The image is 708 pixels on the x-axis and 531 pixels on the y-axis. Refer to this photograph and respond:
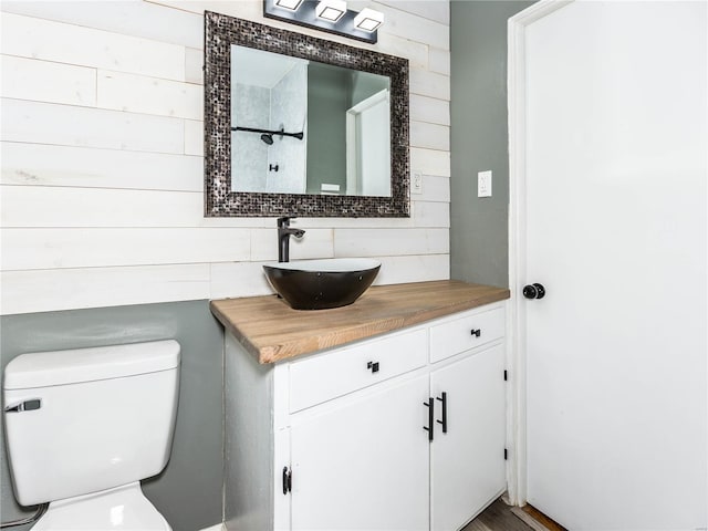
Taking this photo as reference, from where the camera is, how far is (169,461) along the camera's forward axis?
4.79ft

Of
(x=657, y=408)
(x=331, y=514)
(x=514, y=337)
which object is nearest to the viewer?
(x=331, y=514)

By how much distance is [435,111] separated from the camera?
199cm

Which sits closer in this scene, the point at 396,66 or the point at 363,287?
the point at 363,287

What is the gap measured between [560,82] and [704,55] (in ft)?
1.44

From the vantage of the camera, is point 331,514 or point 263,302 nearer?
point 331,514

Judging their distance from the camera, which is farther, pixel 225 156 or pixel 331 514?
pixel 225 156

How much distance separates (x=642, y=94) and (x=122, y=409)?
186 centimetres

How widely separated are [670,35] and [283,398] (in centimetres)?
154

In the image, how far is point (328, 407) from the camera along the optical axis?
43.1 inches

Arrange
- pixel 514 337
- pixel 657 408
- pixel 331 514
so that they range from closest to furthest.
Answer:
1. pixel 331 514
2. pixel 657 408
3. pixel 514 337

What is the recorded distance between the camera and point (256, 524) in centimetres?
116

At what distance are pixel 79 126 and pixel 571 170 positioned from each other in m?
1.66

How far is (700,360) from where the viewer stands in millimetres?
1221

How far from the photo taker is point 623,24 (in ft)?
4.47

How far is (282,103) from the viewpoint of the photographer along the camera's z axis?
1575 mm

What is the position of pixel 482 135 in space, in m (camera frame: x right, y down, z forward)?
(0.58, -0.58, 1.86)

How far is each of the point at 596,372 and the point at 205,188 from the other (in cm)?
154

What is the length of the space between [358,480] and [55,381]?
0.87m

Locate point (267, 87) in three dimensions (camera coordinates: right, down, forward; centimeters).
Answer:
(-32, -66, 154)

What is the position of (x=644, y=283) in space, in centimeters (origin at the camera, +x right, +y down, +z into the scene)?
(94, 6, 134)

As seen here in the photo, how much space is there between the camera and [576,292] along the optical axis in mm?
1534

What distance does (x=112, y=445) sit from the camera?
1201mm
